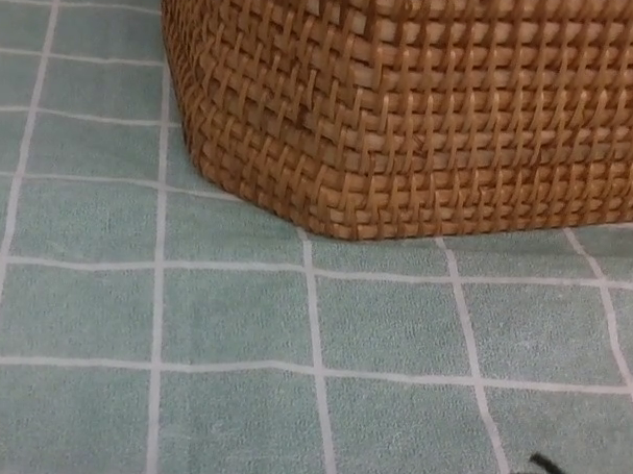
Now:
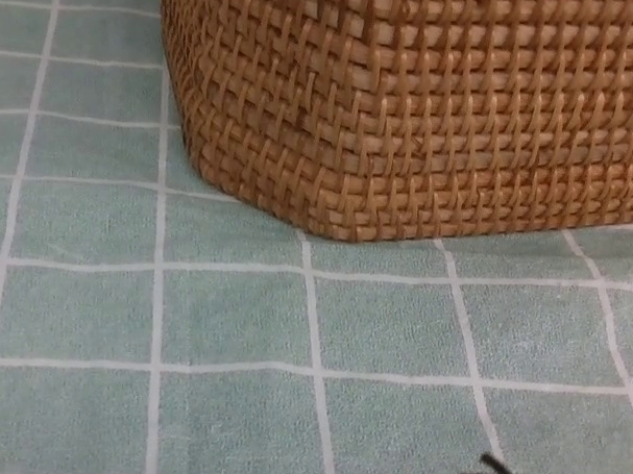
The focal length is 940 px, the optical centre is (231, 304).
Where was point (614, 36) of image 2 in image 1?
[617, 34]
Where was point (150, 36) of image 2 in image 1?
[151, 33]
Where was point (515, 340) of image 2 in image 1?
[517, 339]
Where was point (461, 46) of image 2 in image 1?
[463, 43]
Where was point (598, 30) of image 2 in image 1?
[601, 27]
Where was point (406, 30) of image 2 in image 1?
[408, 27]
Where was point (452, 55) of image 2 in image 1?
[454, 52]
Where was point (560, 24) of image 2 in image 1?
[563, 21]
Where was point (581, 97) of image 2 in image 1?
[583, 95]
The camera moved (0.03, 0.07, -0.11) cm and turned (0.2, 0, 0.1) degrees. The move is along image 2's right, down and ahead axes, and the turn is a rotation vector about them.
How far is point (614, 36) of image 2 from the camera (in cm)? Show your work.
Match in image 1: (617, 34)
Lens distortion: small
Without the rotation = (617, 34) rotated by (-0.2, 0, -0.1) degrees = (616, 37)
Disparity in x = 616 - 614 = 2 px, too small to triangulate
Estimated depth ≈ 28.1 cm
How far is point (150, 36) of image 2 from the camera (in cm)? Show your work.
Match in image 1: (151, 33)
Lens distortion: small
Without the rotation = (151, 33) rotated by (-0.2, 0, -0.1) degrees = (151, 37)
Disparity in x = 151 - 150 = 1 px, too small to triangulate
Estimated depth ≈ 39.3 cm
